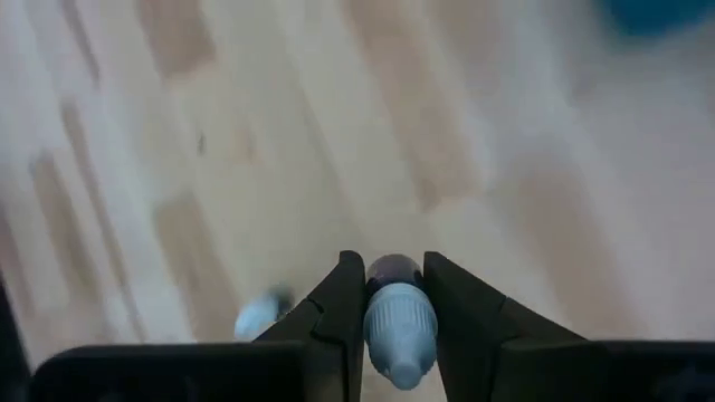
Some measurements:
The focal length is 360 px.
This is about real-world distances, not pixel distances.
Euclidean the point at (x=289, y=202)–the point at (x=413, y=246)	8.2 cm
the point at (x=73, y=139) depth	26.3 cm
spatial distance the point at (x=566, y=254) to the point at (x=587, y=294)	2.4 cm
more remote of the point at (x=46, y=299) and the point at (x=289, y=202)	the point at (x=46, y=299)
